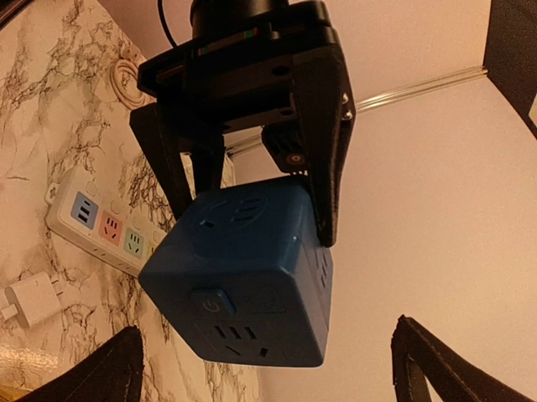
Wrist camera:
If someone behind the camera can't find the blue cube plug, should I say check to the right or left of the white charger? Right
Would shifting the blue cube plug to the left, in the camera's view, reduce its clearance from the white charger? Yes
Would a gripper entering from the left border of the photo reach the white power strip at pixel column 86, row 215 sooner than one entering from the right border? Yes
Scanning this image left to right, as in English, would you reach the white power strip before or after the centre? Before
Suppose a leash fixed at the camera lets a toy go as far as the white charger at most. Could the toy get to the blue cube plug? Yes
